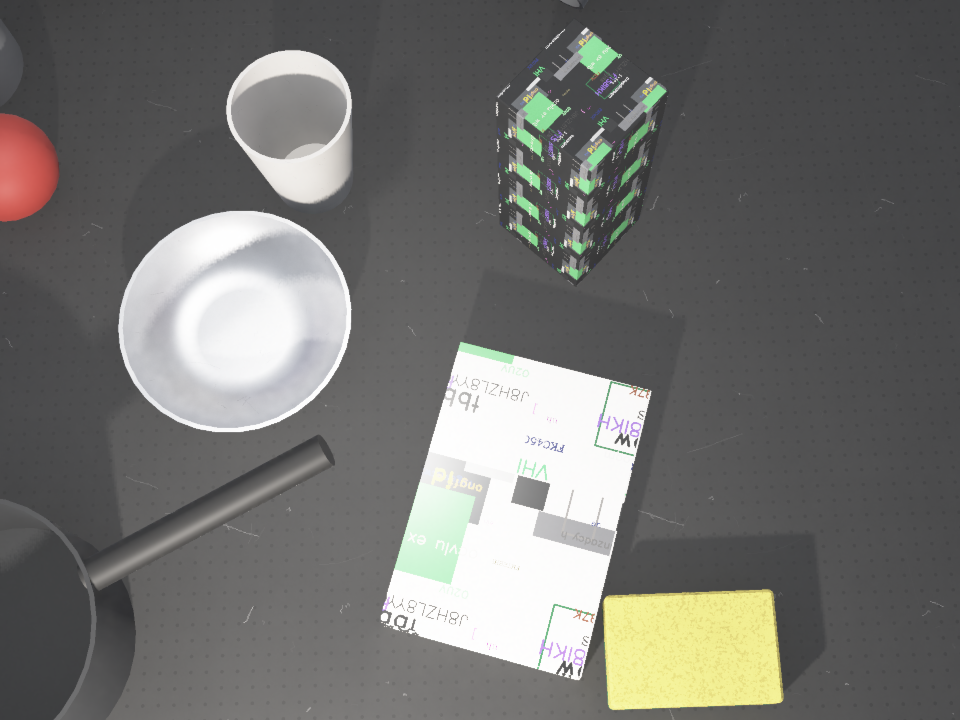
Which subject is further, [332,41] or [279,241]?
[332,41]

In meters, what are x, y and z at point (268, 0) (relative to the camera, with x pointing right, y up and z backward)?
(-0.167, 0.283, -1.022)

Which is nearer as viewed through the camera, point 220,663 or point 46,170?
point 220,663

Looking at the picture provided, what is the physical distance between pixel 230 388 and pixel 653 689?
360 mm

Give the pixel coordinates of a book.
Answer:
(517, 510)

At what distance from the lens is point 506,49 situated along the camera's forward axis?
3.295 feet

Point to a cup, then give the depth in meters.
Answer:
(294, 125), 0.955 meters

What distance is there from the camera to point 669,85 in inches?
39.05

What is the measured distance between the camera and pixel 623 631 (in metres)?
0.846

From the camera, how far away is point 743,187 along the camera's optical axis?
3.170ft

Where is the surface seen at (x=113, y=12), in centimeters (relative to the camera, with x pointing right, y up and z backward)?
(-28.9, 27.4, -102.3)

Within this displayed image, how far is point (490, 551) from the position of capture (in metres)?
0.861

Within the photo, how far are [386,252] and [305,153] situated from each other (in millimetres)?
101

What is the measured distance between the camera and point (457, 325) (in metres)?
0.941

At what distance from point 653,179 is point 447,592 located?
1.133 ft

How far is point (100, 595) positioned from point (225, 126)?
1.229 feet

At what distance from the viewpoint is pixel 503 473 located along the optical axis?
87.6cm

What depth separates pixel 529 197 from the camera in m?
0.868

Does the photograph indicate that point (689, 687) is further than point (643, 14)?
No
